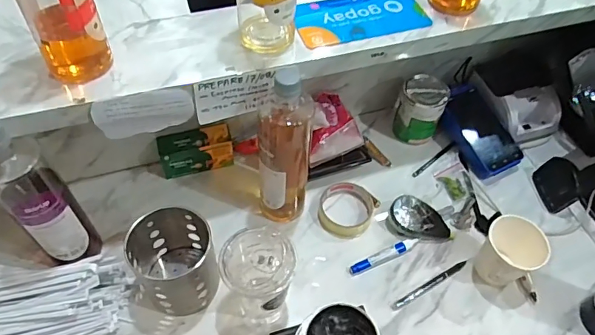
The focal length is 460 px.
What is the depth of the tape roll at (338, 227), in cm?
71.9
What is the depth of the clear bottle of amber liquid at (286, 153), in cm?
62.5
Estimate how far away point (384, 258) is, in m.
0.67
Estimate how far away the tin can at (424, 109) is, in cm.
78.4
